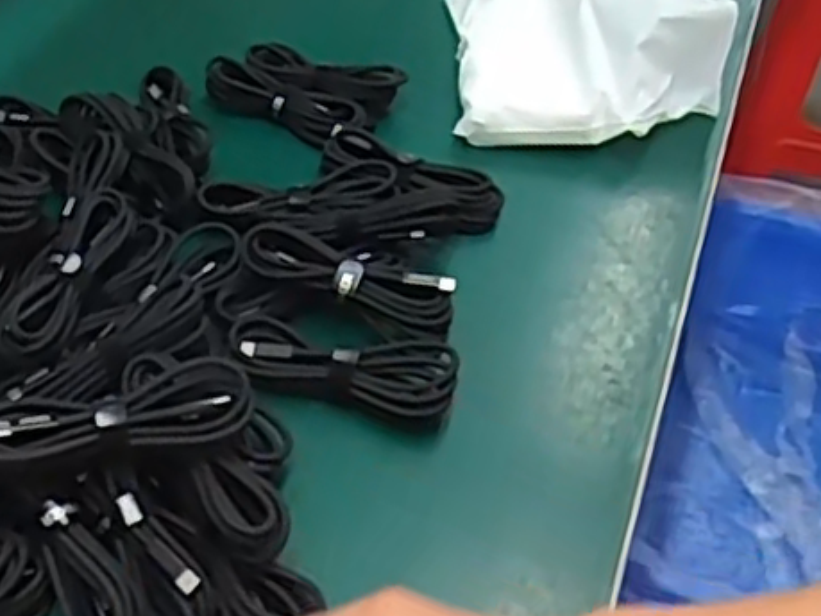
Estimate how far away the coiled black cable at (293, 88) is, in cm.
67.5
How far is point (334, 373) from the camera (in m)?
0.494
